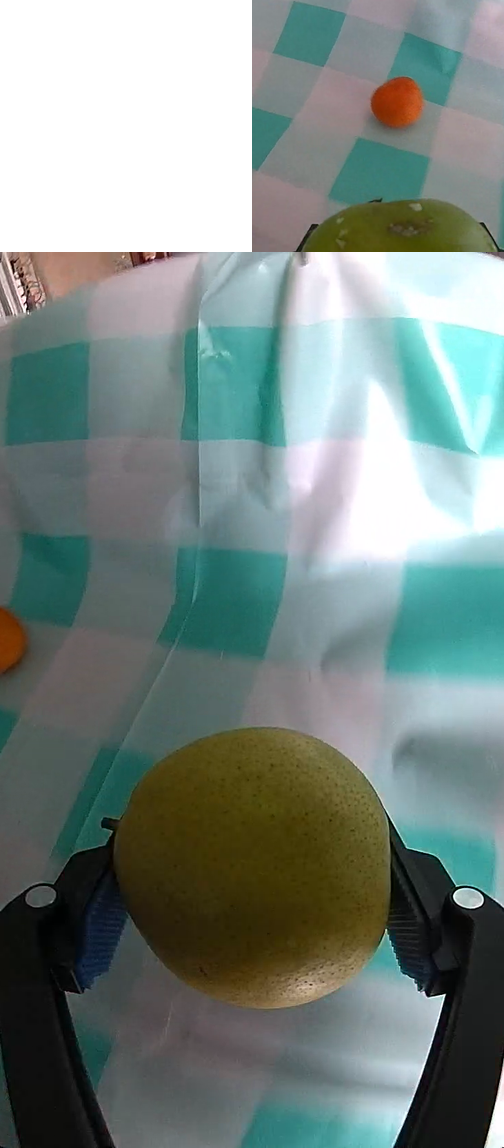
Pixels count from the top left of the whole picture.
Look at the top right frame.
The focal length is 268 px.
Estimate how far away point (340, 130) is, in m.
0.196
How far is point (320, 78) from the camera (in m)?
0.214
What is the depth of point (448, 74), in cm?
22.1
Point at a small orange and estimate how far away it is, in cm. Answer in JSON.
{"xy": [397, 101], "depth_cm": 18.8}
